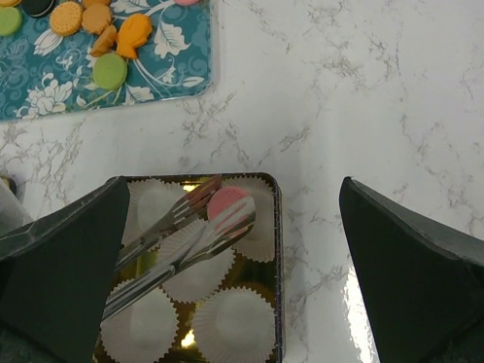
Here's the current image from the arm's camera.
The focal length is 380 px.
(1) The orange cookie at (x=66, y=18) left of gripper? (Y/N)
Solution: Y
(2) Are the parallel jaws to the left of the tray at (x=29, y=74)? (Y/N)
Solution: N
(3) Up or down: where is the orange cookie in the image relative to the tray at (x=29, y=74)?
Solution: up
